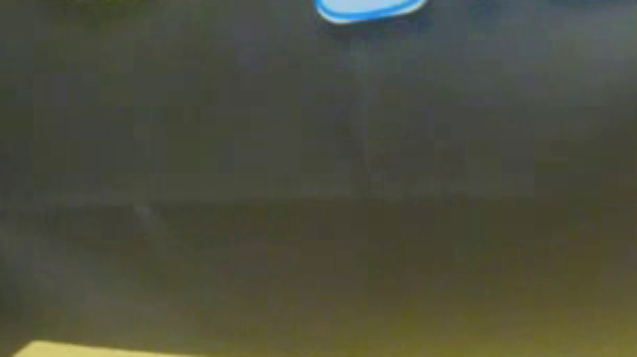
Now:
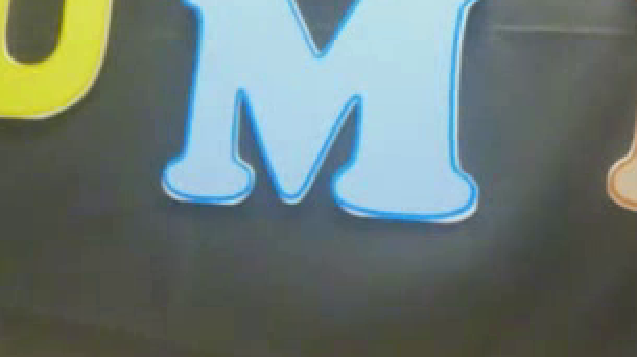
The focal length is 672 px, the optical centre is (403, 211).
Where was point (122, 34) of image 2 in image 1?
out of view
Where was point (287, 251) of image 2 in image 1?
[492, 56]
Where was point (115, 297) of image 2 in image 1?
[300, 159]
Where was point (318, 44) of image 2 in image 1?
out of view
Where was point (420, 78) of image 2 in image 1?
out of view
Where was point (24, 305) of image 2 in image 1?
[194, 195]
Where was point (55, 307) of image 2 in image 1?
[231, 189]
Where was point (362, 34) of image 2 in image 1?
out of view
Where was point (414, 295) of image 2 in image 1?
out of view
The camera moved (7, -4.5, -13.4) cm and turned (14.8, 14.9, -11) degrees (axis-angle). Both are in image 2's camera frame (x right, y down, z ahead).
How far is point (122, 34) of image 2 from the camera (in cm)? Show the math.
Same point in image 1: out of view, so can't triangulate
Depth by eye ≈ 75.1 cm
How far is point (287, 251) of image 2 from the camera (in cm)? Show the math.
Same point in image 1: (492, 56)
Lens distortion: too large to triangulate
Depth by eye ≈ 70.3 cm
